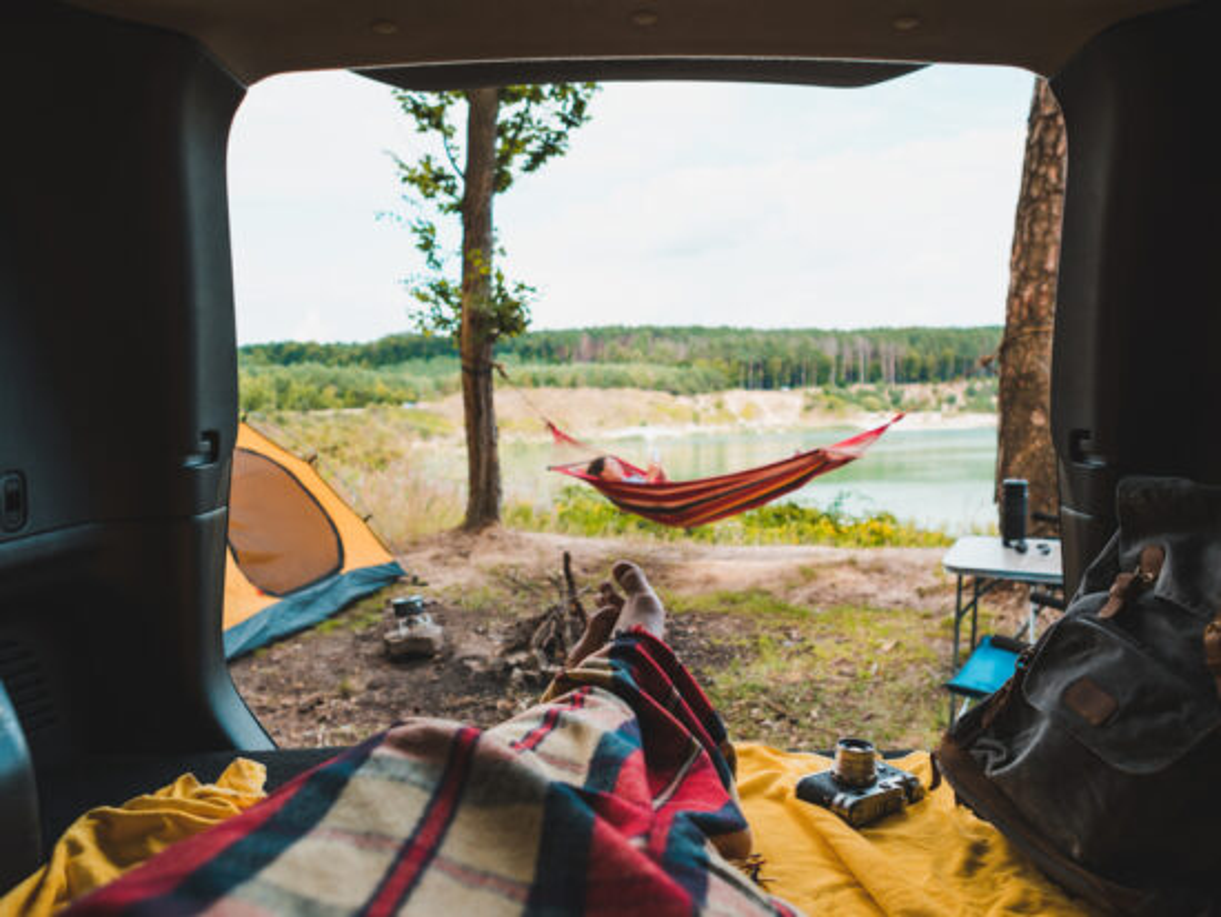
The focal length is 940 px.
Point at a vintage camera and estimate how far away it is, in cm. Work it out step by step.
Position in the image: (860, 784)
Edges: (800, 782), (922, 789)
Span in the image = √((922 − 800)² + (789 − 782)²) = 122 px
Real span ≈ 13.0 cm
Depth = focal length × real span ÷ span in the image = 940 × 13.0 ÷ 122 = 100.2 cm
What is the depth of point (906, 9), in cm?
112.0
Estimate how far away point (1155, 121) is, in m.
1.123
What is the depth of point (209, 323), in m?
1.256
